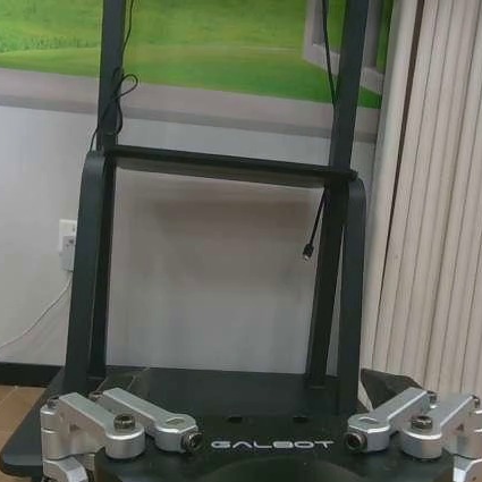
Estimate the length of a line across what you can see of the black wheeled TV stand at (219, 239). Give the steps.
Actual size: about 54.7 cm
Endpoints: (77, 234), (363, 245)
Size in the image = sqrt((363 - 77)^2 + (245 - 234)^2) = 286 px
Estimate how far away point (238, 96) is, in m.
1.074
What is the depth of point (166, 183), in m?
1.092
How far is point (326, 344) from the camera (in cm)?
105.5
